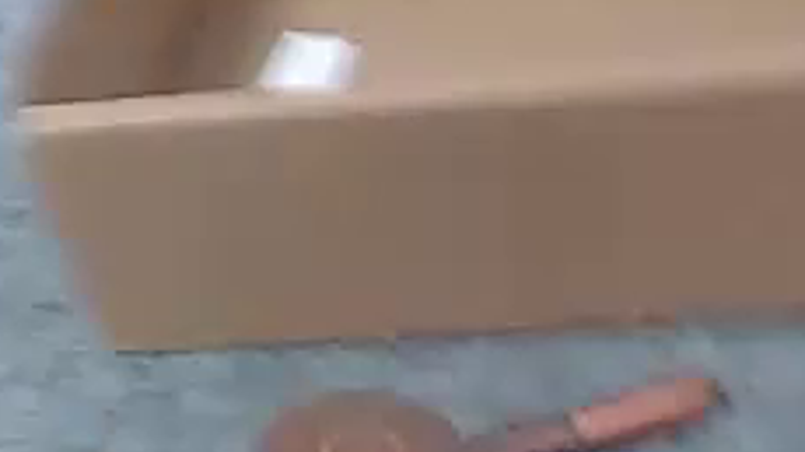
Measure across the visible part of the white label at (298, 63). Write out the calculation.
Actual span ≈ 2.5 cm
Edges: (264, 63), (355, 63)
Span in the image = 355 - 264 = 91 px
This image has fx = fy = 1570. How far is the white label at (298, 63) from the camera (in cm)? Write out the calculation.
Distance from the camera = focal length * actual span / span in the image = 1570 * 2.5 / 91 = 43.1 cm
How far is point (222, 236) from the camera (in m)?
0.322
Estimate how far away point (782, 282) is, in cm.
32.0
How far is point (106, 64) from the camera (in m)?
0.364
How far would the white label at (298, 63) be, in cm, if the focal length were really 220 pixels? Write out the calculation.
Distance from the camera = focal length * actual span / span in the image = 220 * 2.5 / 91 = 6.0 cm
